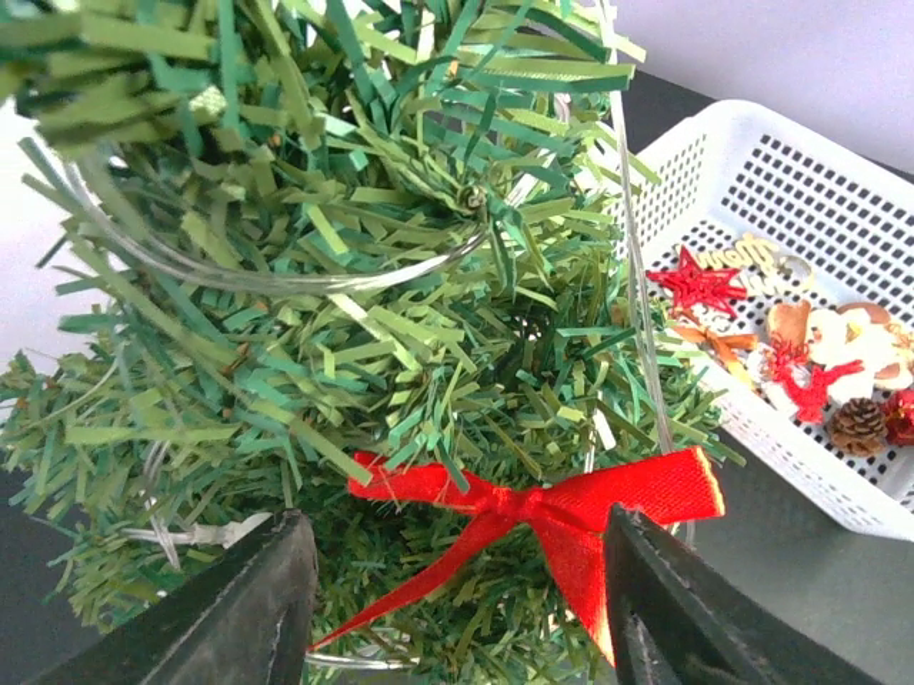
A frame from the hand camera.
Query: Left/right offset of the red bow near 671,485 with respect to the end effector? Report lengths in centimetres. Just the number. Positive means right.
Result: +3.5
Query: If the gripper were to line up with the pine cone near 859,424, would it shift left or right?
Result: right
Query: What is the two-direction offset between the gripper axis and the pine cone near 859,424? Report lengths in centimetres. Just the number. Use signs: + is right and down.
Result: +29.6, +16.4
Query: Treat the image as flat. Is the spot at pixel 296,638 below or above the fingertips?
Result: below
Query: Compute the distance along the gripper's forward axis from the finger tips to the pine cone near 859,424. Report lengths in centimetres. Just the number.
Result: 28.6
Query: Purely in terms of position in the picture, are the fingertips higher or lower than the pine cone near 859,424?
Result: lower
